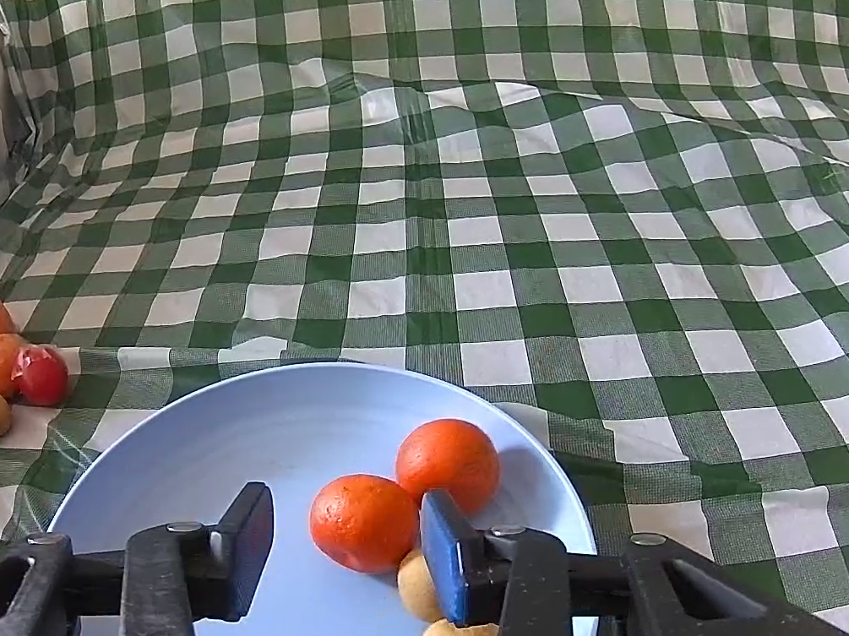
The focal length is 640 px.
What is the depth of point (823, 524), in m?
0.204
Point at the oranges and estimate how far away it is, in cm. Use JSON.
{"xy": [365, 521], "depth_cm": 21.0}
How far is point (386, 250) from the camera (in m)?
0.395
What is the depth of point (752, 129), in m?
0.447
